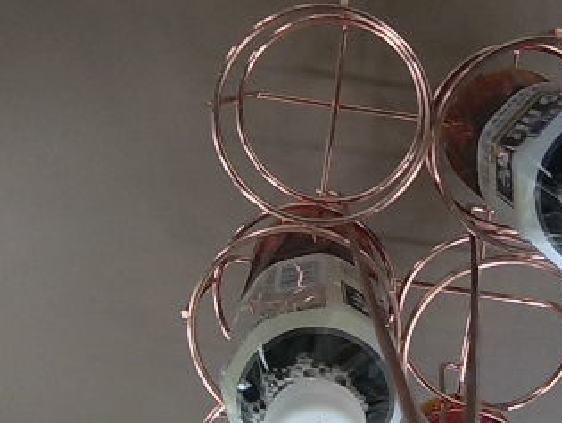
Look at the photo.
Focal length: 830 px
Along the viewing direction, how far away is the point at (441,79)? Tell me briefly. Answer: Roughly 44.4 cm.
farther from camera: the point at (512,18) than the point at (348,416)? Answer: Yes
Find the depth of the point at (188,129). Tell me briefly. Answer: I'd say 47.1 cm.
